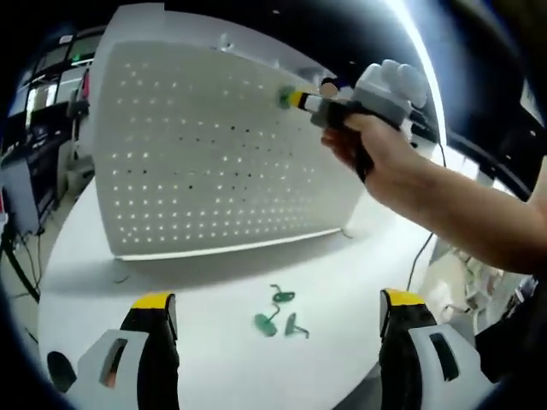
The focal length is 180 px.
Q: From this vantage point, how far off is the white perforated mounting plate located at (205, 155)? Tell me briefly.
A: Roughly 10.1 inches.
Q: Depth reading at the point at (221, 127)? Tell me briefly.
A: Somewhere near 9.7 inches.
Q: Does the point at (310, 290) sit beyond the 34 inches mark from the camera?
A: no
